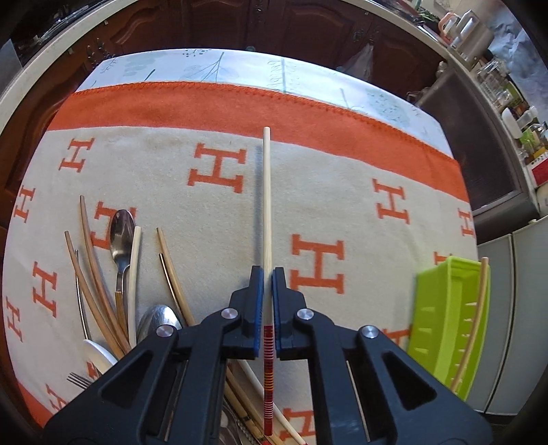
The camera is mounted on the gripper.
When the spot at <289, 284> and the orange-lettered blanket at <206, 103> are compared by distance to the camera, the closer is the spot at <289, 284>.
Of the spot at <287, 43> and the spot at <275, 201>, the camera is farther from the spot at <287, 43>.
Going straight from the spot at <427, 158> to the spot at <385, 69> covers 66.9 cm.
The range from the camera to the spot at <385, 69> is 58.8 cm.
